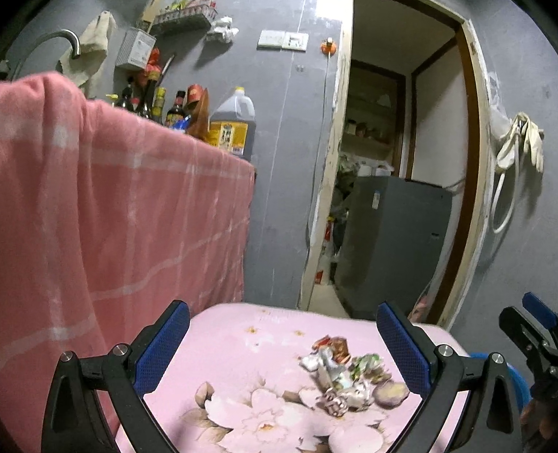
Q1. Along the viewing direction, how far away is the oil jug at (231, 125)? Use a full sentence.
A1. The oil jug at (231, 125) appears at a camera distance of 581 mm.

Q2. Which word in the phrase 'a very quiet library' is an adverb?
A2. The adverb is 'very'.

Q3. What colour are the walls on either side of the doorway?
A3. Grey

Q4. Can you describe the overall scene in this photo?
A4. A table with a patterned cover stands in a room with grey walls, and a small cluster of objects sits on it. A pink cloth hangs on the left below a row of bottles and containers, and an open doorway leads to another space at the back. Dark gripper fingers with blue edges reach in from the bottom of the view.

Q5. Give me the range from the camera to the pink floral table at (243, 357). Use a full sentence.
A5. The pink floral table at (243, 357) lies at roughly 225 mm from the camera.

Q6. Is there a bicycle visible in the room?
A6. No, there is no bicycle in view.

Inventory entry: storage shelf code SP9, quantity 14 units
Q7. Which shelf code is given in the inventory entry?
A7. The shelf code is SP9.

